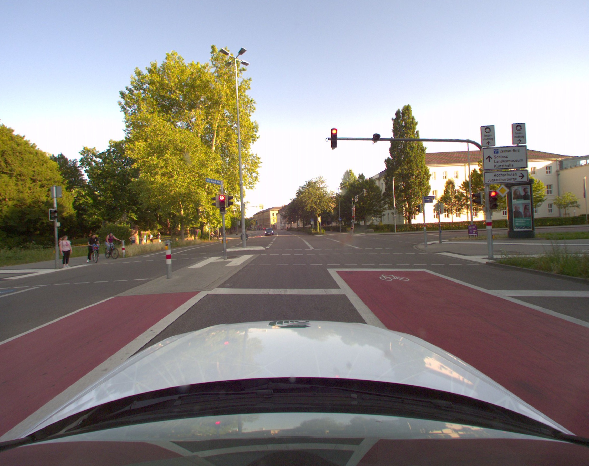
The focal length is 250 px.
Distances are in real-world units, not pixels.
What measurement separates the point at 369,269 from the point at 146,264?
10.9 m

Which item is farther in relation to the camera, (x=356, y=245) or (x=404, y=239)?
(x=404, y=239)

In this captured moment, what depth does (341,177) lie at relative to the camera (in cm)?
5805

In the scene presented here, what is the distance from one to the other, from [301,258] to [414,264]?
4.91 meters

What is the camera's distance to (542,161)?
5486cm

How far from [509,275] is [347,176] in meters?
51.1

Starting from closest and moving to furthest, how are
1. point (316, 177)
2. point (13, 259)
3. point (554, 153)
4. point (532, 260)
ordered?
point (532, 260)
point (13, 259)
point (316, 177)
point (554, 153)

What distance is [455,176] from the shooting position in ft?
178

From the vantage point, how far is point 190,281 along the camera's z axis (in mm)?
7396

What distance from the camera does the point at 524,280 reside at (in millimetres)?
7221

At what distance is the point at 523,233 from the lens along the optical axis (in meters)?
19.5

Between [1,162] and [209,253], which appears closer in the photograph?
[209,253]

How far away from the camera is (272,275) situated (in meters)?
7.82

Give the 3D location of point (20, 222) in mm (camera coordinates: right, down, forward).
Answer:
(-31917, -1218, 27785)

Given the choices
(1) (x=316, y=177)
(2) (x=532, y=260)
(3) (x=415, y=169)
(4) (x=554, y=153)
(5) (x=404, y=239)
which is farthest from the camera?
(4) (x=554, y=153)

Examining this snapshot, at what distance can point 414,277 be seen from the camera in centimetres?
747

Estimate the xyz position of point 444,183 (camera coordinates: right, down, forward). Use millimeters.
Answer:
(32089, -10493, 54315)

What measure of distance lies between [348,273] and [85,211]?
60.3m

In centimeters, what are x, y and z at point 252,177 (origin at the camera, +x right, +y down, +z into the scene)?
(-737, -948, 4227)

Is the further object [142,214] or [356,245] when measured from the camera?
[142,214]

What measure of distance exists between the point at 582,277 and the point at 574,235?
17.4m

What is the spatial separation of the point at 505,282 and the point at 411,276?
2.22 meters

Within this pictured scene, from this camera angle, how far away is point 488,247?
1486 centimetres
